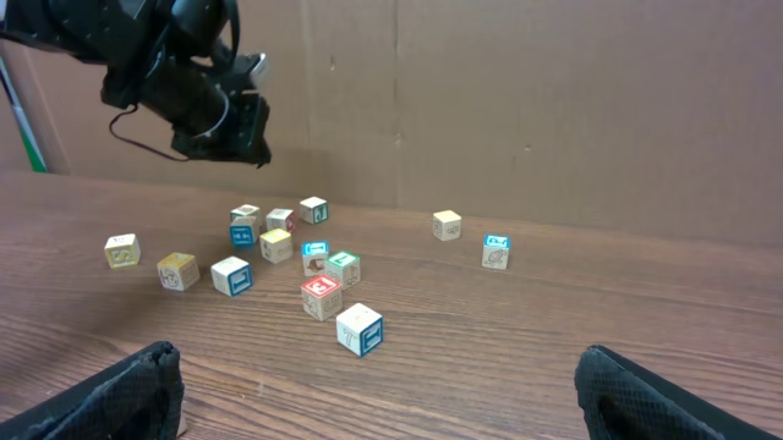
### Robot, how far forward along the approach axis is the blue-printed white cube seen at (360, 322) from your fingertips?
20.9 cm

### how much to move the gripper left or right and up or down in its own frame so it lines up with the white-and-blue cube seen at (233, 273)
Left by 16.9 cm, down by 16.0 cm

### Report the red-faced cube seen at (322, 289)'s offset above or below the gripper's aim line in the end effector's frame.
Down by 15.9 cm

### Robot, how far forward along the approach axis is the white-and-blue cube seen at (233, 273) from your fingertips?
29.2 cm

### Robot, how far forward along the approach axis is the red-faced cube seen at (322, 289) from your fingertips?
26.1 cm

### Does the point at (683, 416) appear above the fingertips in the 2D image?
No

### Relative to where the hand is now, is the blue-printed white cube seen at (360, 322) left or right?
Left

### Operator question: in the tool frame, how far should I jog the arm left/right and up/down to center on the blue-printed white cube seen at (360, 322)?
Left by 2.6 cm, down by 15.8 cm

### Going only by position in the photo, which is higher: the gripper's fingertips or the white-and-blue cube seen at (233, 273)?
The white-and-blue cube seen at (233, 273)

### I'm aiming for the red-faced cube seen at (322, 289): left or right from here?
Left

